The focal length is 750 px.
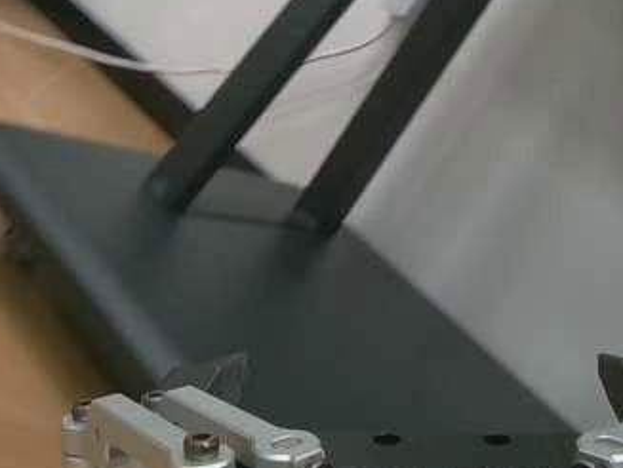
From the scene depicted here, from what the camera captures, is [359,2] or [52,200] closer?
[52,200]

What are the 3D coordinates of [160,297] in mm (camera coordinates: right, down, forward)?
(-97, 41, 502)

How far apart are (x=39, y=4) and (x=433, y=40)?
0.80 meters

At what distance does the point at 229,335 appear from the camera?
0.51 meters

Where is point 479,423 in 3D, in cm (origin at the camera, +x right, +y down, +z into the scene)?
(13.6, 15.3, 60.0)

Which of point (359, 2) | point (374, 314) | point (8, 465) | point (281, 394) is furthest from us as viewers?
point (359, 2)

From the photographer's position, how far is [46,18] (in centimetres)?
124.3

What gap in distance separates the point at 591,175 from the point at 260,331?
41.4cm

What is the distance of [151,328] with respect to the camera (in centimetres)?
46.7

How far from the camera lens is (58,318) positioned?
1.899 ft

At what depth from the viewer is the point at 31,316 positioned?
56.4cm

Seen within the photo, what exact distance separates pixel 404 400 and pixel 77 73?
761 millimetres

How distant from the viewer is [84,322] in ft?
1.57

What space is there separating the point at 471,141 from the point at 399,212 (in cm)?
12.0

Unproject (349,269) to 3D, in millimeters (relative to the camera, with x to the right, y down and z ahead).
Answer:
(39, 34, 748)

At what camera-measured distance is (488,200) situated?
815 millimetres

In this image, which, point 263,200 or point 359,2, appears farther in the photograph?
point 359,2

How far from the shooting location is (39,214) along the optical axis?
1.697 ft

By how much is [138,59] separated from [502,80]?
0.57 m

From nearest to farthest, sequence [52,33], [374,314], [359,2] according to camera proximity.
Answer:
[374,314]
[359,2]
[52,33]

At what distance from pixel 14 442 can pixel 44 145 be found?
0.794ft

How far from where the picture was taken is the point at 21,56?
1.03 meters

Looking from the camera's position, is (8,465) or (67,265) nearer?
(8,465)
